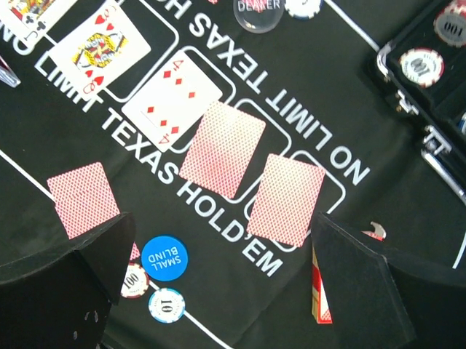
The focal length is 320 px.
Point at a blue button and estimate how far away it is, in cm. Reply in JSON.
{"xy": [165, 254], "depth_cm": 33.8}
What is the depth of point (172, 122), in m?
0.328
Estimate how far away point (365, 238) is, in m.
0.104
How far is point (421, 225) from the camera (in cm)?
33.8
